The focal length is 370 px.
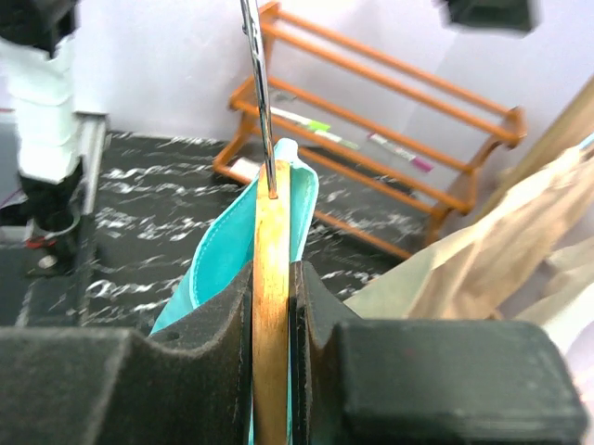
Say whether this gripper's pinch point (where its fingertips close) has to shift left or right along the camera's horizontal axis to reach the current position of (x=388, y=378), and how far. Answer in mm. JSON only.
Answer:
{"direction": "right", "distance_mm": 16}

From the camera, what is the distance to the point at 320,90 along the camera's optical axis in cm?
82.6

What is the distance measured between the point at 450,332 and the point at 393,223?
81.1 centimetres

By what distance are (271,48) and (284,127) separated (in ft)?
0.522

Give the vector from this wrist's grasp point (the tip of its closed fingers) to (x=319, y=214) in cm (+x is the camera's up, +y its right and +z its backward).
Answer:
(4.0, 5.3, -60.1)

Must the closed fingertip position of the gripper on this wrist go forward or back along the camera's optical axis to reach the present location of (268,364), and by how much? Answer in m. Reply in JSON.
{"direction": "back", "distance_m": 0.047}

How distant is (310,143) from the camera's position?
903mm

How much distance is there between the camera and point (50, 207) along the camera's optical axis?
530 millimetres

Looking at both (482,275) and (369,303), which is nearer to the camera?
(369,303)

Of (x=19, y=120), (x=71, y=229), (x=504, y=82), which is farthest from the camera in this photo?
(x=504, y=82)

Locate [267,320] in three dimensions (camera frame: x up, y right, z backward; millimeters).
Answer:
(-27, -9, -106)

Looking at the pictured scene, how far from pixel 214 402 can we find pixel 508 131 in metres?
0.695

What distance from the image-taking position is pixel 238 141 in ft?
2.671

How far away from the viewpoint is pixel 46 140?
0.457 metres

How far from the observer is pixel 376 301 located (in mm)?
387

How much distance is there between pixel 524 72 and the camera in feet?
2.179

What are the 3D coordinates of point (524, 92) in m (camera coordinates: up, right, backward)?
(0.246, 0.418, -0.664)

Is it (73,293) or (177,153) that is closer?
(73,293)

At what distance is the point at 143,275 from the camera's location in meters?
0.590

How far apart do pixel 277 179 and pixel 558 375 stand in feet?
0.327

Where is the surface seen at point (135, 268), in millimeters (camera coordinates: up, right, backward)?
(-69, -266, -594)

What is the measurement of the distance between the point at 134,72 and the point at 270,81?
27.8cm

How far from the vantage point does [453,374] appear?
0.104ft

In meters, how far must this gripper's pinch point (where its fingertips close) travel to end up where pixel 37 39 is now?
0.365

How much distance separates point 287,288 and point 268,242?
15mm

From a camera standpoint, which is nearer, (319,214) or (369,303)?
(369,303)

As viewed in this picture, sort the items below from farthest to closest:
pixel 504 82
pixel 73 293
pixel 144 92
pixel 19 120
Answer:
pixel 144 92, pixel 504 82, pixel 73 293, pixel 19 120
